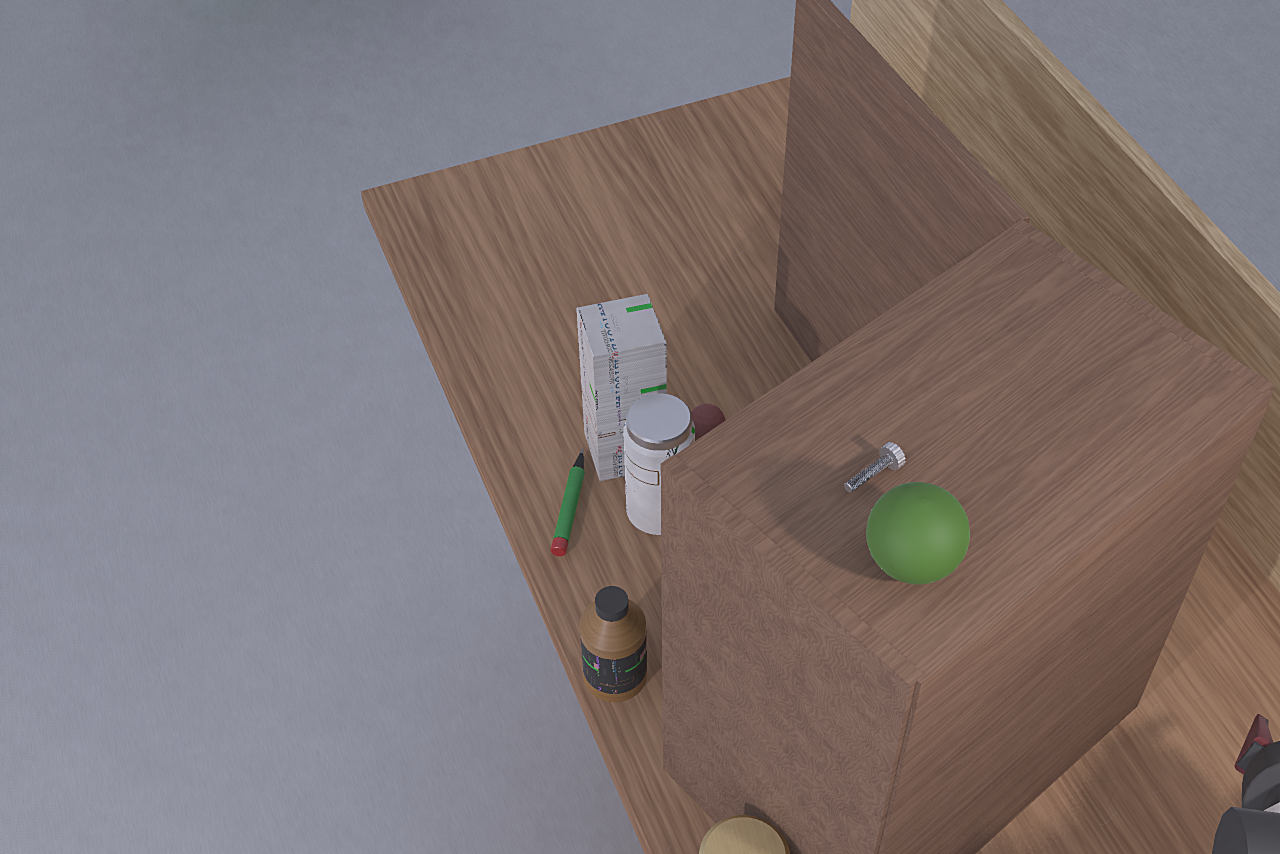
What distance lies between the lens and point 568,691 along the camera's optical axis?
2.37 m

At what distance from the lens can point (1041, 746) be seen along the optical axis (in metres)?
1.32

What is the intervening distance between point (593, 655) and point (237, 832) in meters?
1.00

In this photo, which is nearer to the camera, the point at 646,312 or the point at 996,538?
the point at 996,538

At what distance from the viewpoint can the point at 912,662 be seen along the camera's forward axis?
101.1 centimetres

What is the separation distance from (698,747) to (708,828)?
4.17 inches

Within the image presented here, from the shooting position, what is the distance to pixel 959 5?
1.82 meters

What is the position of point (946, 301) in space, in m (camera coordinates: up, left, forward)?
(0.096, -0.235, 1.219)

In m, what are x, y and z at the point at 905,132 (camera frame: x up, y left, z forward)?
(0.259, -0.233, 1.398)

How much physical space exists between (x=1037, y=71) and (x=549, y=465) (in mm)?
672

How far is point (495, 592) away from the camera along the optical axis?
248.7 cm

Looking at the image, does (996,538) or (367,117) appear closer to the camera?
(996,538)

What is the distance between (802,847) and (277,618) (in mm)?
1366

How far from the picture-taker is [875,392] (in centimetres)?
116.0

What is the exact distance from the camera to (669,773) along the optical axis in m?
1.45

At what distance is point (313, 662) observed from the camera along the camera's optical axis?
7.904ft

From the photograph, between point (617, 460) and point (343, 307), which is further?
point (343, 307)
